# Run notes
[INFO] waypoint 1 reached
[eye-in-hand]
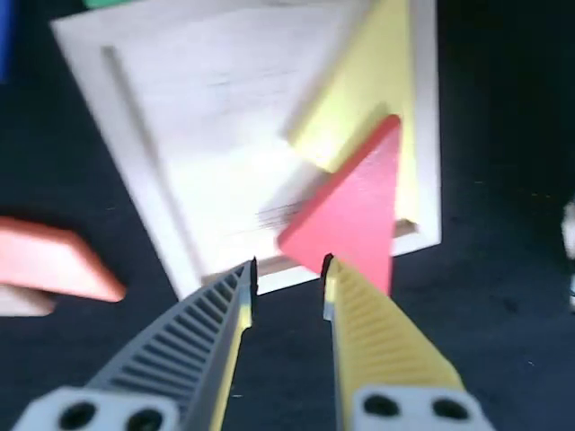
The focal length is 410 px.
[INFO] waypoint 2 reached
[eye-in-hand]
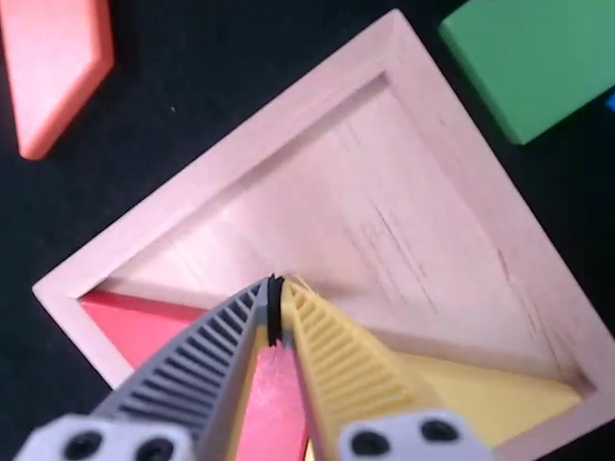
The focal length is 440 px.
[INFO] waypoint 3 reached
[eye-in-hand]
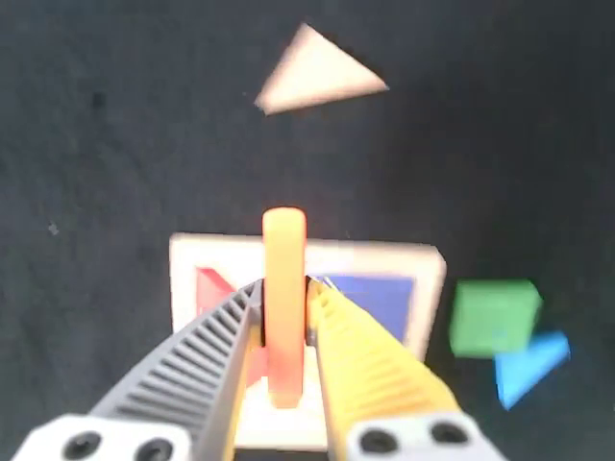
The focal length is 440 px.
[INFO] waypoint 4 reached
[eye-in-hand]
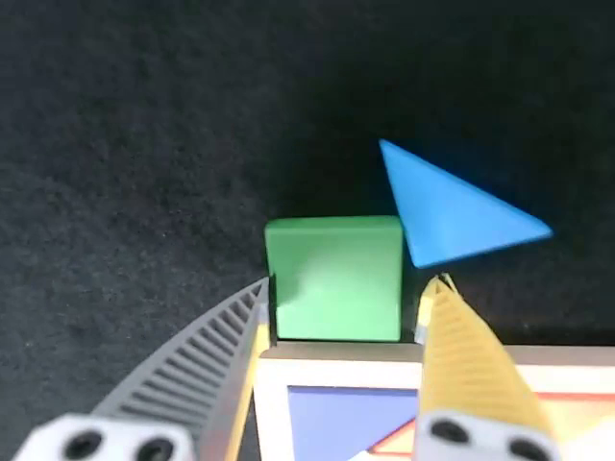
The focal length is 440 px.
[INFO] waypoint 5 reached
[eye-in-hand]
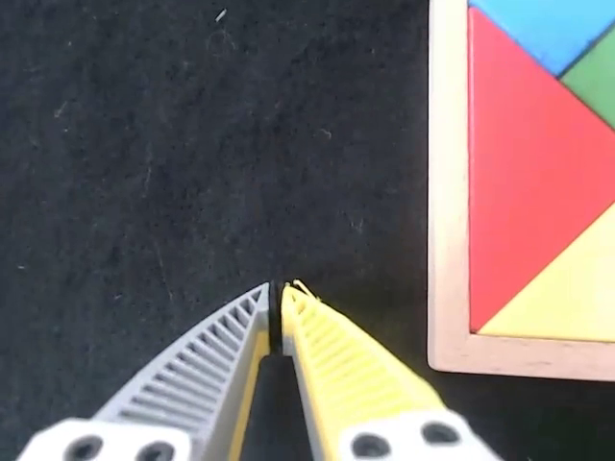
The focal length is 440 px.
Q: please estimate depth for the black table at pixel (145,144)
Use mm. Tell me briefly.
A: Around 145 mm.
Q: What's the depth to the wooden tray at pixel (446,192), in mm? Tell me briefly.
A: About 130 mm from the camera.
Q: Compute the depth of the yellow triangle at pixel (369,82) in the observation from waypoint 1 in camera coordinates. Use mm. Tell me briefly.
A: Depth: 156 mm.
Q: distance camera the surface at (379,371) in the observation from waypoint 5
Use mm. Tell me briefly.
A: 91 mm.
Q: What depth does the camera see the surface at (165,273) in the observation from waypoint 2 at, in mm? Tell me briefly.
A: Approximately 130 mm.
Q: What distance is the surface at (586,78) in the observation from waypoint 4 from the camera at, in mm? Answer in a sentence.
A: It's 101 mm away.
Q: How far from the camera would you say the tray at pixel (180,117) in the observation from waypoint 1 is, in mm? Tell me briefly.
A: Depth: 153 mm.
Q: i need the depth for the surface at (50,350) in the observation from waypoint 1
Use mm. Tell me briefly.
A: Estimated at 200 mm.
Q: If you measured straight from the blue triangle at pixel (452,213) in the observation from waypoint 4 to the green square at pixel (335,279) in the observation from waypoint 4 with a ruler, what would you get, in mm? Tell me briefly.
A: roughly 34 mm
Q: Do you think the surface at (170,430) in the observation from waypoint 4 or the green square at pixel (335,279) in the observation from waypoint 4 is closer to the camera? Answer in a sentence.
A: The surface at (170,430) in the observation from waypoint 4 is nearer.
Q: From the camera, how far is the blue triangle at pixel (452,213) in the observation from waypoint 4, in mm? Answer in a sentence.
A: The blue triangle at pixel (452,213) in the observation from waypoint 4 sits about 108 mm away.
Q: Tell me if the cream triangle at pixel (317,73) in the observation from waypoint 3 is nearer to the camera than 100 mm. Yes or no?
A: No.
